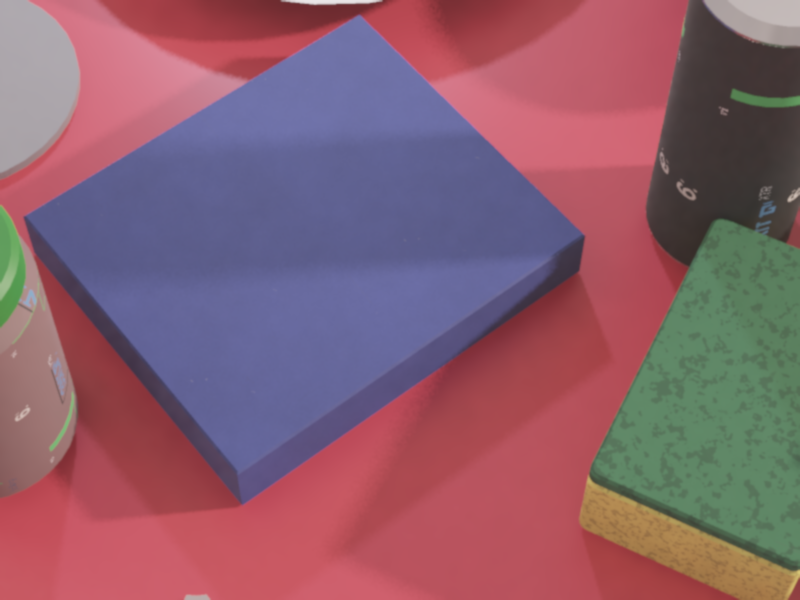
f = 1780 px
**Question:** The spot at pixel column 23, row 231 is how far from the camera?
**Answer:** Roughly 64.7 centimetres from the viewpoint.

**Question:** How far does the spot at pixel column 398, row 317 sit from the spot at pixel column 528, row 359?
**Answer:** Roughly 5.1 centimetres.

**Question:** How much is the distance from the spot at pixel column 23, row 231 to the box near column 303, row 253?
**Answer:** My estimate is 10.9 centimetres.

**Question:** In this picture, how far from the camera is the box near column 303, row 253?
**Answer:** It's about 61.4 centimetres away.

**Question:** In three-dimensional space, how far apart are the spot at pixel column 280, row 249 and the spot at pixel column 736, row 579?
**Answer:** About 18.9 centimetres apart.

